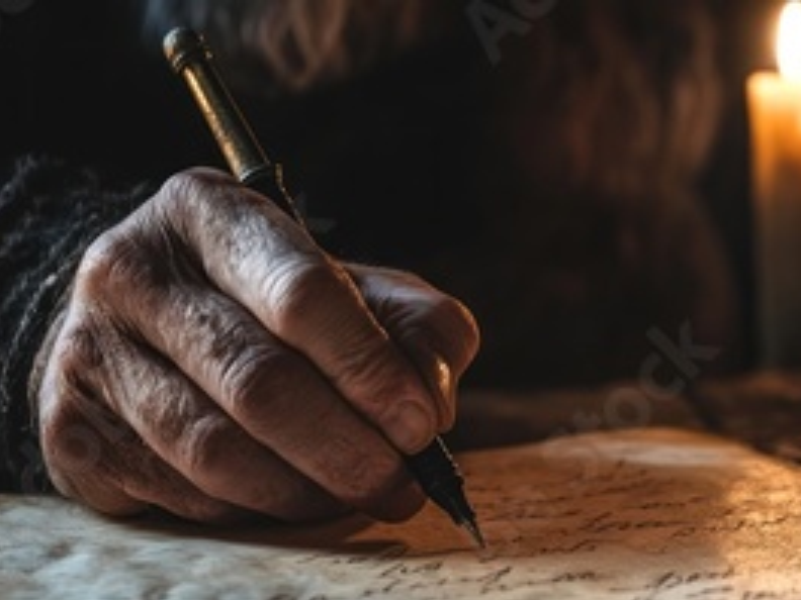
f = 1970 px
what length is the fountain pen at pixel 274,186
In cm, please. Roughly is fine. Leave out the unit.
14
distance camera the fountain pen at pixel 274,186
In cm, please. Roughly is fine. Leave out the unit.
45
